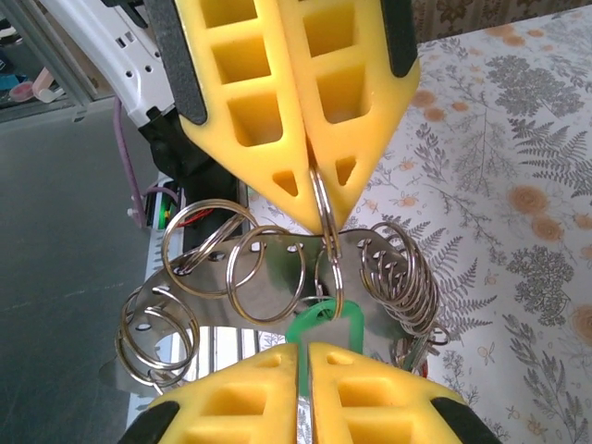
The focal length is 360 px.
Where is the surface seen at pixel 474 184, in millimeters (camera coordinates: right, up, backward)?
(211, 44, -430)

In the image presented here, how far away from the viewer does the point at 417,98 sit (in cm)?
53.5

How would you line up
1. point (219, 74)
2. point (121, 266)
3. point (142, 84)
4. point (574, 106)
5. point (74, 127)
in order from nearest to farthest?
1. point (219, 74)
2. point (142, 84)
3. point (121, 266)
4. point (574, 106)
5. point (74, 127)

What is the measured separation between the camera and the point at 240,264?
9.9 cm

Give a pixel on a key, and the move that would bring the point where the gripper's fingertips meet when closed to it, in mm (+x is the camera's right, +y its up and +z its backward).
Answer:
(314, 324), offset (3, 7, -9)

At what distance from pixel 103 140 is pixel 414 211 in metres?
0.510

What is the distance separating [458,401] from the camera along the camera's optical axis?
6.3 cm

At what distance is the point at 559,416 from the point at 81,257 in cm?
53.0

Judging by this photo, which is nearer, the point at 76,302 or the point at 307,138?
the point at 307,138

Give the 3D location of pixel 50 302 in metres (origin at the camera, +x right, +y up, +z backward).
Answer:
(-0.297, -0.096, -0.428)

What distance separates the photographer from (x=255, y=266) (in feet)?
0.326

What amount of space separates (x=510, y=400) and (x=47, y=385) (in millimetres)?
443

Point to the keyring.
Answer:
[335, 268]

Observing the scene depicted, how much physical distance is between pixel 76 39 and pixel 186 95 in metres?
0.338

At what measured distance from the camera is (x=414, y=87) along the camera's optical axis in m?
0.074

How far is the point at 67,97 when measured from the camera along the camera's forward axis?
2.282 ft

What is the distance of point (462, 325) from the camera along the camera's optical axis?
0.340 meters

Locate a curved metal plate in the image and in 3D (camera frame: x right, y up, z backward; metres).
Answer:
(277, 268), at (-0.006, -0.013, -0.101)

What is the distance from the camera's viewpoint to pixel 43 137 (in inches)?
24.91

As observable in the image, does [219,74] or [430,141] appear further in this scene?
[430,141]
